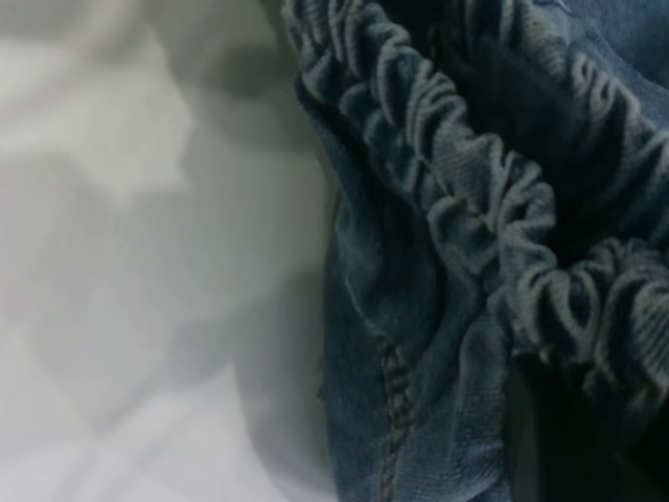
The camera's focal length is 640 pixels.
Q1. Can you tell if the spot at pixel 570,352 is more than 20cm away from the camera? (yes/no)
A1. no

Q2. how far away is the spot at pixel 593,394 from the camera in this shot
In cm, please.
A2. 11.2

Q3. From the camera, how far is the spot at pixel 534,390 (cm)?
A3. 10.8

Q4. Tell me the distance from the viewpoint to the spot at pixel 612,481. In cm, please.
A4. 8.4

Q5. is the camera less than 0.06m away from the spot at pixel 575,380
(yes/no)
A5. no

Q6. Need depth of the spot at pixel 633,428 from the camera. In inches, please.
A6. 4.0

